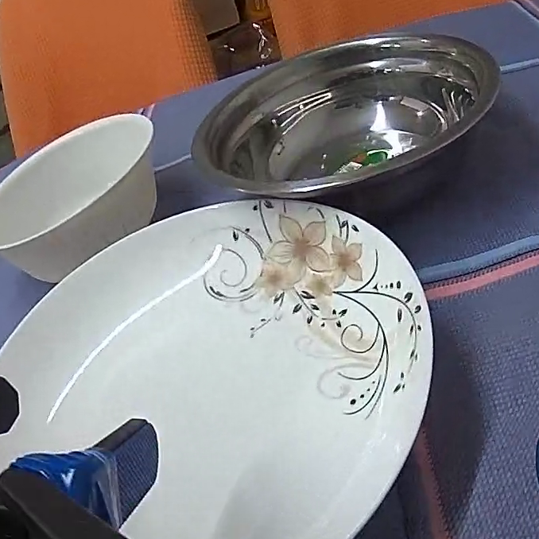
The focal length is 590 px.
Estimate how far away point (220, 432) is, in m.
0.189
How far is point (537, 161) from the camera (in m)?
0.253
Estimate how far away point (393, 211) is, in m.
0.240
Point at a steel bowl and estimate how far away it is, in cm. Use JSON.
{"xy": [354, 121], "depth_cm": 28.2}
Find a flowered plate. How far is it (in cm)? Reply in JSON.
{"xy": [227, 366], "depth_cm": 20.8}
